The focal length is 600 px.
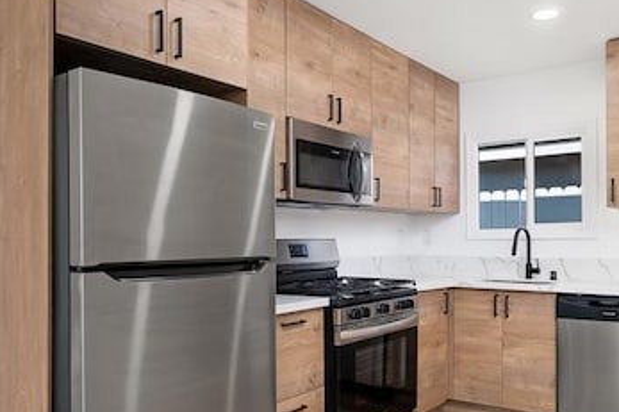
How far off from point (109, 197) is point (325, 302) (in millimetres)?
1264

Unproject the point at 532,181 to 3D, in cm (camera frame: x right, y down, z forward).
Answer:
(162, -18, 420)

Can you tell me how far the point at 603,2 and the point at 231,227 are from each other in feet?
7.50

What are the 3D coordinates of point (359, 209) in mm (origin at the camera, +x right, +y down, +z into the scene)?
(351, 29, 4065)

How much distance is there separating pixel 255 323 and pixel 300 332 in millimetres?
497

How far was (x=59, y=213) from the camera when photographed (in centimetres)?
176

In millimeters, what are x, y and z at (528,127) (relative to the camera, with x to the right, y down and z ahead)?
(1593, -565, 4221)

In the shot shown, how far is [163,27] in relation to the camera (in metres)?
2.13

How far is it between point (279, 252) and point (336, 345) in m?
0.78

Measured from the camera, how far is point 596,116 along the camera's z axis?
392 centimetres

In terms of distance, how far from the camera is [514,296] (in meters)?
3.60

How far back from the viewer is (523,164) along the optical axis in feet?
14.0

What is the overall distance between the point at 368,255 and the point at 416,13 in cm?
171

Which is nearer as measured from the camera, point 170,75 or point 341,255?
point 170,75

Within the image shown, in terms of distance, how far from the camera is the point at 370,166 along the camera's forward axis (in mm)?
3486

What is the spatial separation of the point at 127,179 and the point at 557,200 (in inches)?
127

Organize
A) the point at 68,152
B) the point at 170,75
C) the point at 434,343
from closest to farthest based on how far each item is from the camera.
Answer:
the point at 68,152 < the point at 170,75 < the point at 434,343

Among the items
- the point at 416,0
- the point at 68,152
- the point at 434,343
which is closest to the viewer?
the point at 68,152

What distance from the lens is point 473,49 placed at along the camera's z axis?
12.4 ft

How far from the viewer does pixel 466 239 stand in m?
4.50

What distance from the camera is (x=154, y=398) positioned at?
71.2 inches

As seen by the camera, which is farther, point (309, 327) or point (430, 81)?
point (430, 81)
